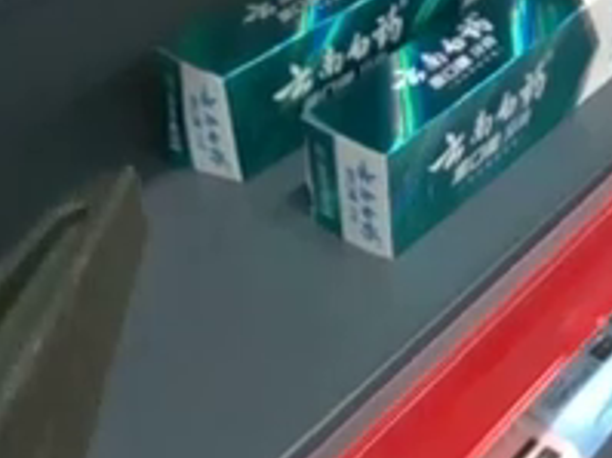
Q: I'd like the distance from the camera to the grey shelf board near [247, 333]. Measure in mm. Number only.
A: 341
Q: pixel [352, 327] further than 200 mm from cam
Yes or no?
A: yes
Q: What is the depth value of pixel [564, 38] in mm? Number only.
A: 376
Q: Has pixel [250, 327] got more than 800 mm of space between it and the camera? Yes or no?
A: no
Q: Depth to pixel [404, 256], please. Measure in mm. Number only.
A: 357
